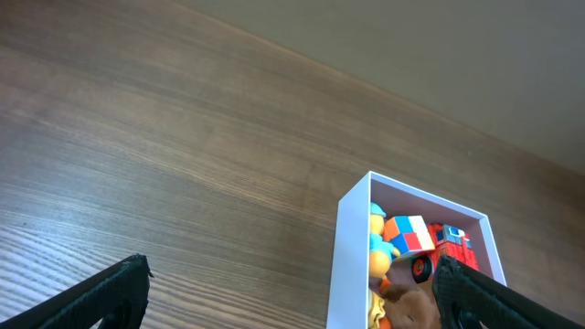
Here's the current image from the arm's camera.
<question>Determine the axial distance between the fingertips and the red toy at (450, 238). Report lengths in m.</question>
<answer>Looks like 0.244 m.</answer>
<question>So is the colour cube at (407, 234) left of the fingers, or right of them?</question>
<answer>Going by the photo, right.</answer>
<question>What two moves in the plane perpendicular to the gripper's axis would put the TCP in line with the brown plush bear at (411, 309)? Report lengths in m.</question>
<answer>Go 0.132 m to the right and 0.215 m down.</answer>
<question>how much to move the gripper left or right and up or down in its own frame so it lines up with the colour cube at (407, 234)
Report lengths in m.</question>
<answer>Aligning the claw with the colour cube at (407, 234) in the tool frame takes 0.153 m to the right and 0.186 m down.</answer>
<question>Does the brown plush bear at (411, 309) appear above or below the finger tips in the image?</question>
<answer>In the image, the brown plush bear at (411, 309) is below the finger tips.</answer>
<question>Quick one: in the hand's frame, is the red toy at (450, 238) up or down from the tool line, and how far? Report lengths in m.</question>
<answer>In the end effector's frame, the vertical correction needed to align with the red toy at (450, 238) is 0.191 m down.</answer>
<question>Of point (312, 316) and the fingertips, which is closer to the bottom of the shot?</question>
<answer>Point (312, 316) is nearer the bottom of the shot than the fingertips.</answer>
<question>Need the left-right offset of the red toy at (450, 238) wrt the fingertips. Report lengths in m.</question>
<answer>0.211 m to the right.</answer>
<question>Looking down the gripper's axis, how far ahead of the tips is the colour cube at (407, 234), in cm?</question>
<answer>Something like 24.6 cm.</answer>
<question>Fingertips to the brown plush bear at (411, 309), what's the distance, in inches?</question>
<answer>Roughly 11.6 in.</answer>
